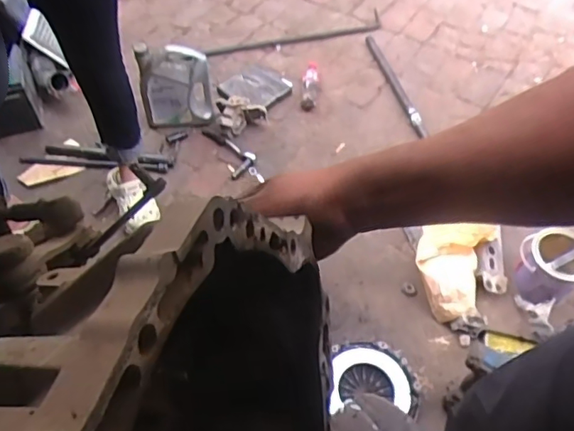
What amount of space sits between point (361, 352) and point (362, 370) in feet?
0.140

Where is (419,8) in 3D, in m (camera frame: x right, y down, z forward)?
(0.544, -0.850, 2.200)

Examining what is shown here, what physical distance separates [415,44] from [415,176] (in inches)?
70.41

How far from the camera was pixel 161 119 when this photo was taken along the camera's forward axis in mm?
1573

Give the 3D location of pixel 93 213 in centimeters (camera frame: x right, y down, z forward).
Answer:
(-52.1, -0.7, 144.3)

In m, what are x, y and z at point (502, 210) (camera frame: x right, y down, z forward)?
(0.163, -0.003, 0.404)

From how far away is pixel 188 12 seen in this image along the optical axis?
1859 mm

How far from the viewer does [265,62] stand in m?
1.806

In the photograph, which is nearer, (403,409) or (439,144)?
(439,144)

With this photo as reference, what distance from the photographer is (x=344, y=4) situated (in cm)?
206.4

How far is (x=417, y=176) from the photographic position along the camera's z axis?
0.424 m

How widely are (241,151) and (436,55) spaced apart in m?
0.923

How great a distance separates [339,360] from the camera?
1.278 m

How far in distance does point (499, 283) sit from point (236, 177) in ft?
2.586

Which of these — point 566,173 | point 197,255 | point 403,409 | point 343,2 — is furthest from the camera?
point 343,2

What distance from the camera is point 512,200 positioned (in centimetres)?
39.2

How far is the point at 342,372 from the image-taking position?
127.3cm

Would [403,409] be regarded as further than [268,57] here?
No

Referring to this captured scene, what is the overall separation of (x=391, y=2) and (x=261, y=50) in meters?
0.677

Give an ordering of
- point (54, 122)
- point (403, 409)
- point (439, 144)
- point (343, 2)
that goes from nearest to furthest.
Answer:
1. point (439, 144)
2. point (403, 409)
3. point (54, 122)
4. point (343, 2)

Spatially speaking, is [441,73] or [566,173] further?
[441,73]

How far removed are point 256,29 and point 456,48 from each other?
79.8 cm

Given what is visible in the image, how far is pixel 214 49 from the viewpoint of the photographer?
5.764 ft
